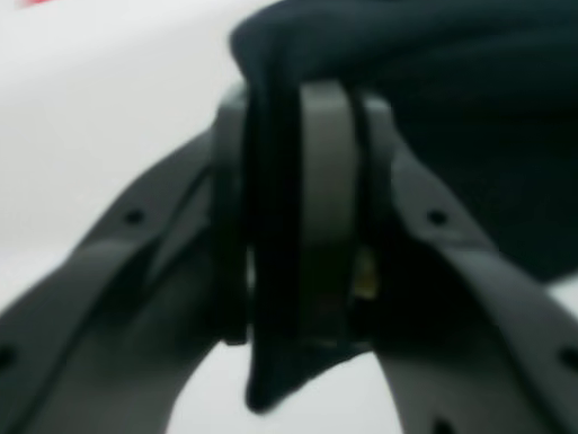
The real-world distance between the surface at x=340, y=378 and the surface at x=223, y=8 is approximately 188 millimetres.
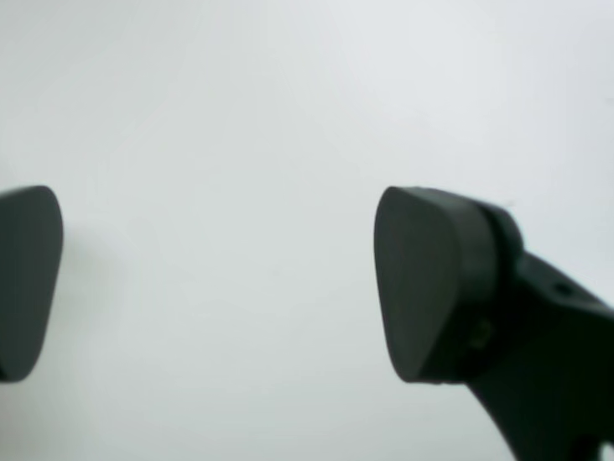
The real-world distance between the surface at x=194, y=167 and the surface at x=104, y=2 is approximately 98 millimetres.
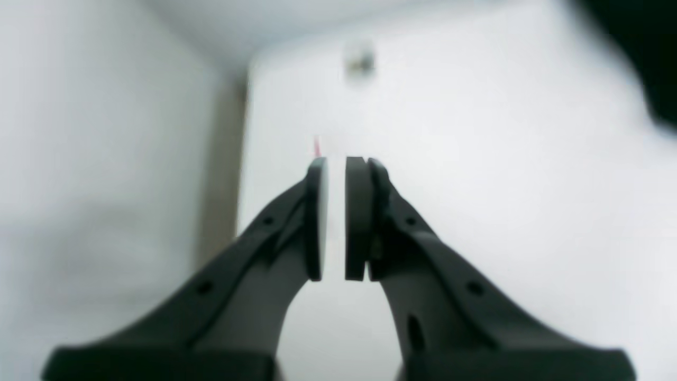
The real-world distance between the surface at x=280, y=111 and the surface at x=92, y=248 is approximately 360 millimetres.
